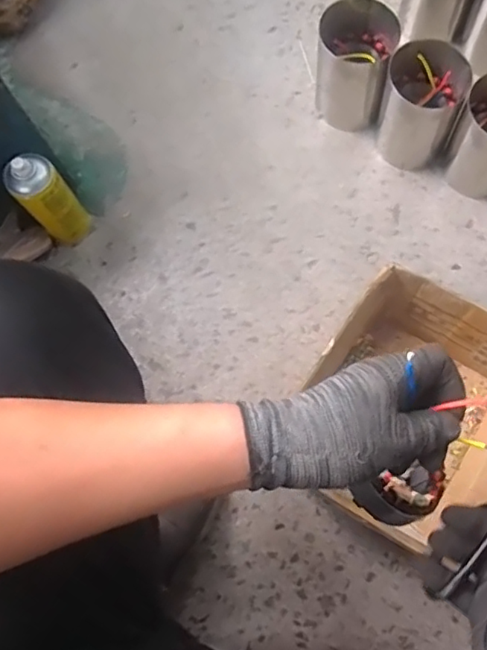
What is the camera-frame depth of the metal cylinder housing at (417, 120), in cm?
90.1
